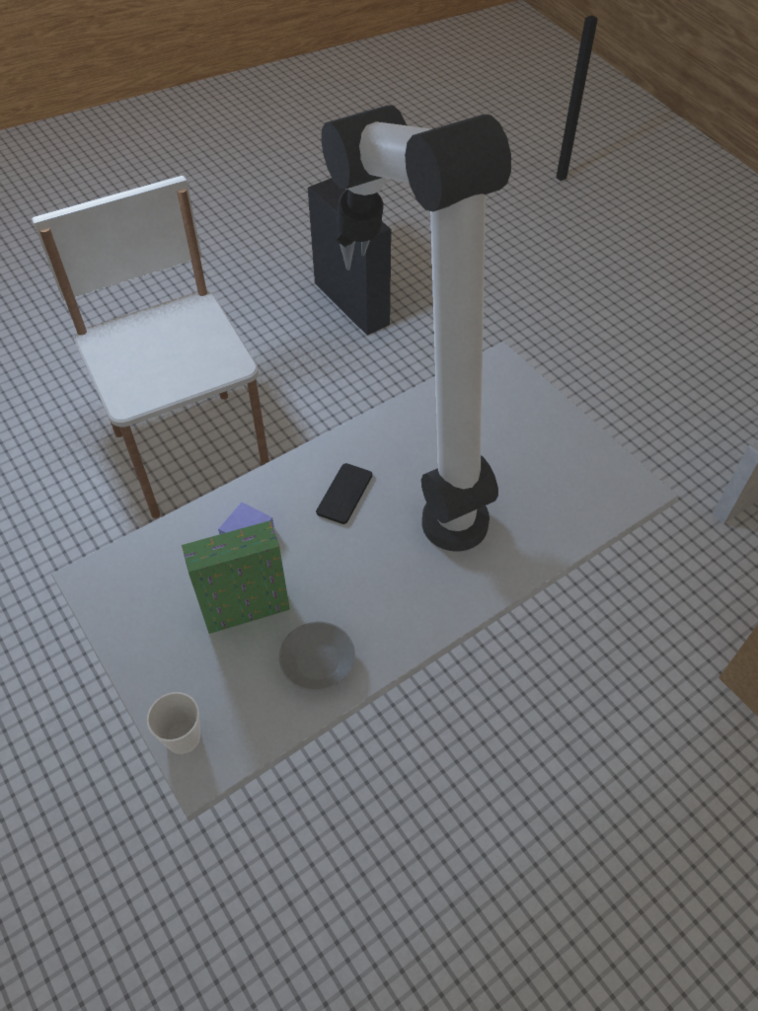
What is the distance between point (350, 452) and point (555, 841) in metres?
1.10

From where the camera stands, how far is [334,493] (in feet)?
6.08

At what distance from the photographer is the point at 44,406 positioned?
3014 mm

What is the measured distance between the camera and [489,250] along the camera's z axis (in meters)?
3.53

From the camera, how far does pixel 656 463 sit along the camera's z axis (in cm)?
286.2

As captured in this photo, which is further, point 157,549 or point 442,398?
point 157,549

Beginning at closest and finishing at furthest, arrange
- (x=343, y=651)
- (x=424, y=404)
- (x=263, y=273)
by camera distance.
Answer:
1. (x=343, y=651)
2. (x=424, y=404)
3. (x=263, y=273)

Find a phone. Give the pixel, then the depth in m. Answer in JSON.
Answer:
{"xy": [343, 494], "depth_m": 1.852}

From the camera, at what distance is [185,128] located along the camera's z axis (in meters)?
4.07

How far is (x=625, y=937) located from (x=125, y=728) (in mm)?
1353

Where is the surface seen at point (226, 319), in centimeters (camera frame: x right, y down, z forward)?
(-45.9, -56.0, 260.1)

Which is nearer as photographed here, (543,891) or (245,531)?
(245,531)

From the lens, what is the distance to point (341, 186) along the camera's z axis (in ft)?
4.73

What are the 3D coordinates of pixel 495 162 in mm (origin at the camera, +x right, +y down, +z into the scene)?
(164, -480, 1209)

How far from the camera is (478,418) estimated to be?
1553 millimetres

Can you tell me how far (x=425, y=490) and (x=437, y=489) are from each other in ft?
0.21

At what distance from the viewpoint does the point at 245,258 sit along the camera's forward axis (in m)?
3.50

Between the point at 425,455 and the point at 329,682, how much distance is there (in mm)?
587

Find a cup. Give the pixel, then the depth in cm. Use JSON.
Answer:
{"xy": [175, 722], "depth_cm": 154.5}
